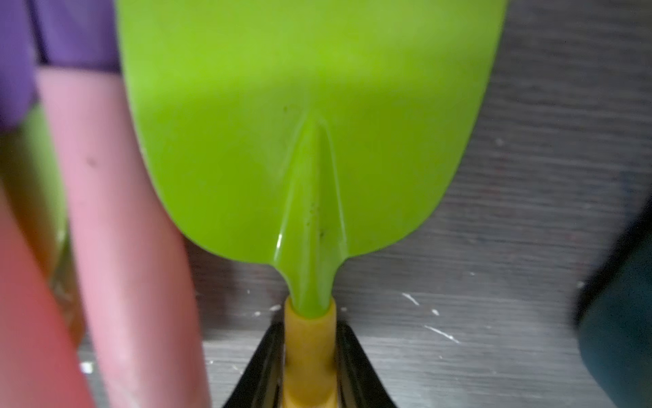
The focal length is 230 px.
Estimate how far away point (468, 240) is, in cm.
7.4
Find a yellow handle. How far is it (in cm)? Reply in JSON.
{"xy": [311, 370], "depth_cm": 7.3}
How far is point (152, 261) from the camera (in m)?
0.054
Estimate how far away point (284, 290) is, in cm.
8.3
